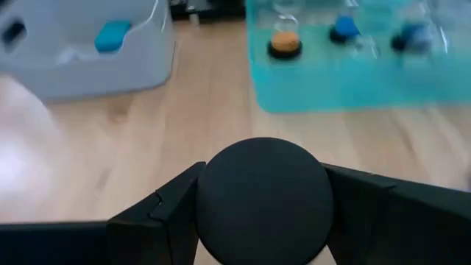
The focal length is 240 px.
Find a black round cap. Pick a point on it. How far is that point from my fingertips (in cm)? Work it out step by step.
Where the fingertips would meet: at (257, 171), depth ≈ 10.9 cm
Black round cap: at (263, 213), depth ≈ 7.3 cm
Forward = object depth - fingertip depth = 7.3 - 10.9 = -3.6 cm
Right of the fingertips ≈ -0.2 cm
Down from the fingertips ≈ 0.7 cm
Total distance = sqrt(forward^2 + right^2 + down^2) = sqrt((-3.6)^2 + (-0.2)^2 + 0.7^2) = 3.7 cm
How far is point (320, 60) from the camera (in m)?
0.30
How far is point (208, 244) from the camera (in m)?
0.07
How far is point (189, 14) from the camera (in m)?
0.39
